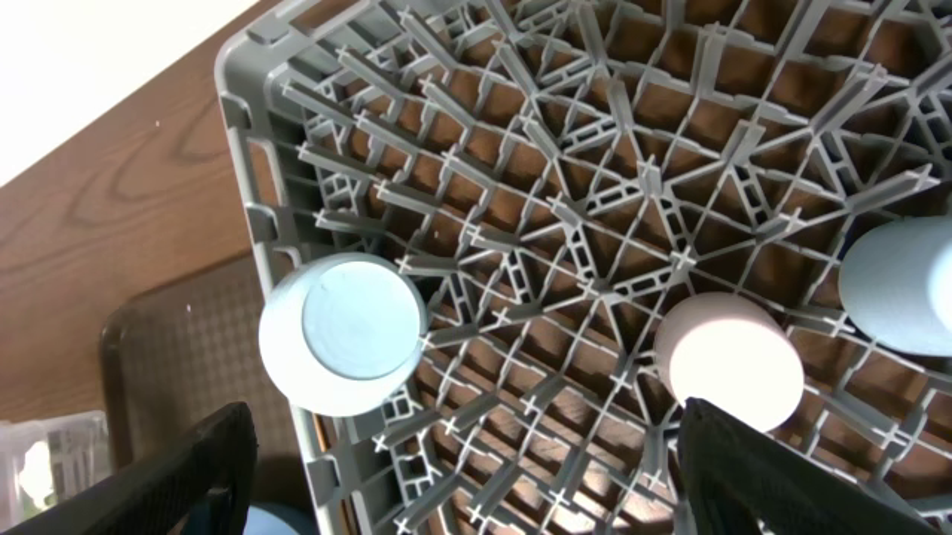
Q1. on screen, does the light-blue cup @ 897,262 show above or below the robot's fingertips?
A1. above

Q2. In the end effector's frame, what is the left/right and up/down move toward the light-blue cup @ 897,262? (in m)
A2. right: 0.20 metres, down: 0.02 metres

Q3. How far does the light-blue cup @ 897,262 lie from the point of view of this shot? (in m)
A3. roughly 0.23 metres

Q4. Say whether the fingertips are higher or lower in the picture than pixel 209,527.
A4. higher

